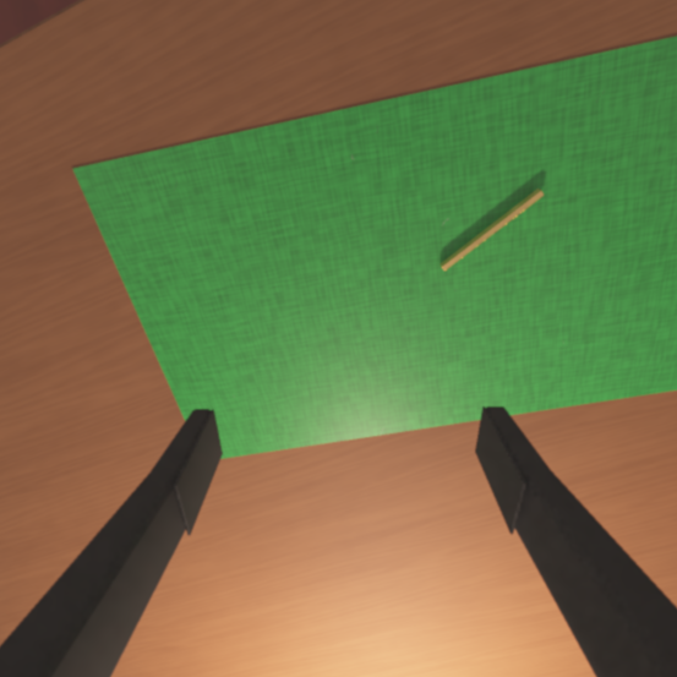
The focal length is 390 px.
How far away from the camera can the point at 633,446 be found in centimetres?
29.7

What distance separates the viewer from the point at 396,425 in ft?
0.944

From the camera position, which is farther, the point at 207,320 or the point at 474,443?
the point at 474,443

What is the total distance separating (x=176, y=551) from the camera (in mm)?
349

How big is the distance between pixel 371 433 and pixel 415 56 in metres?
0.233

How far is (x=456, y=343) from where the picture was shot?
0.848 feet

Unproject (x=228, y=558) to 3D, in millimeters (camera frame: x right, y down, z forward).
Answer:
(-100, 200, 354)

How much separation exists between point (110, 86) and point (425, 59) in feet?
0.518

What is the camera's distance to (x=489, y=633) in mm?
405

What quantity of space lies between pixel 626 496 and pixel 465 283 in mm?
241

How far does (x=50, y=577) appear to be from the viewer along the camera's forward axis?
365mm

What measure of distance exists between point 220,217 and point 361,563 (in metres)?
0.319

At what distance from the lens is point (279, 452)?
0.983 feet

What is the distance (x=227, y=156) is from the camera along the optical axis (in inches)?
8.25

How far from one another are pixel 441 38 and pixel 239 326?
0.190 metres

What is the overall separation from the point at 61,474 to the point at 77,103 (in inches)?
10.51

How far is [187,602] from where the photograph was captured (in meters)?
0.382

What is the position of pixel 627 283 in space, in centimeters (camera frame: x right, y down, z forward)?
(17.8, -3.4, 24.1)

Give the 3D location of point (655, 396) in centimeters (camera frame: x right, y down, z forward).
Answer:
(22.6, 4.1, 27.8)
